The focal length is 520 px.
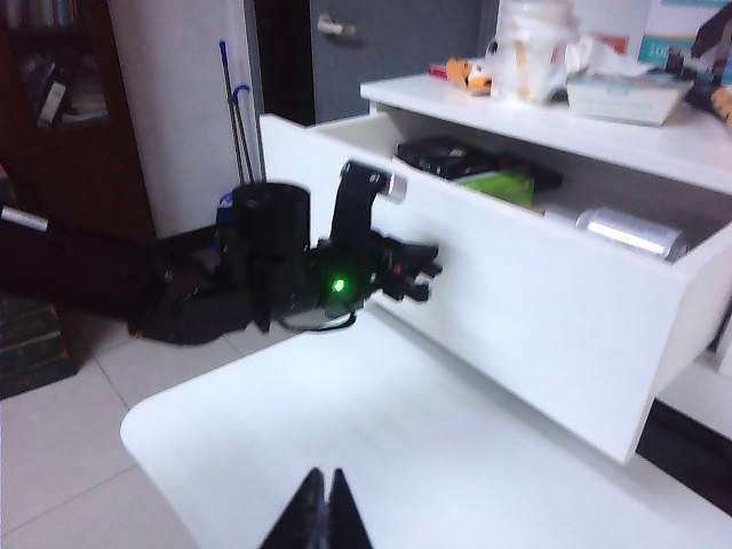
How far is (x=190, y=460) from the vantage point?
0.60 meters

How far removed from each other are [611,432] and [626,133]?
0.34 m

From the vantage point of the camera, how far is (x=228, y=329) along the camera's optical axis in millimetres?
423

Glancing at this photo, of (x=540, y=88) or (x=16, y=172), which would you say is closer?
(x=540, y=88)

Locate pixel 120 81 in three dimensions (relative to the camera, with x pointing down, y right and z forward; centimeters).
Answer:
(-73.0, -96.3, 199.9)

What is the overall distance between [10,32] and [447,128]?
1.64m

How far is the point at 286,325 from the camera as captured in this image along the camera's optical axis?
0.45 metres

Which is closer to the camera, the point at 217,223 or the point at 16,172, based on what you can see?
the point at 16,172

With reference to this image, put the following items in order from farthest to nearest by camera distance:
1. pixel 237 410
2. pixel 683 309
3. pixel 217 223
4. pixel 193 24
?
pixel 217 223
pixel 193 24
pixel 237 410
pixel 683 309

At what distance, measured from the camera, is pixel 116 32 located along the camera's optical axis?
6.568 feet

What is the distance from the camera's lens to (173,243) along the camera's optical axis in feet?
8.34

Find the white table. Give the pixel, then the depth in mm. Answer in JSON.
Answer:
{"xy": [400, 456], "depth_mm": 606}

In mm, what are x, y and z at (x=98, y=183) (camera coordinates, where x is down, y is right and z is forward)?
(-357, -1096, 2095)

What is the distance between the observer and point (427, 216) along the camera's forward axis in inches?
22.03

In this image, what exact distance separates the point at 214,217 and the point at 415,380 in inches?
84.22

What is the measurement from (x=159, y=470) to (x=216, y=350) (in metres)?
1.45

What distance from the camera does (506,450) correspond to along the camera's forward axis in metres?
0.62

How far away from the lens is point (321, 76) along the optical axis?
168.9 centimetres
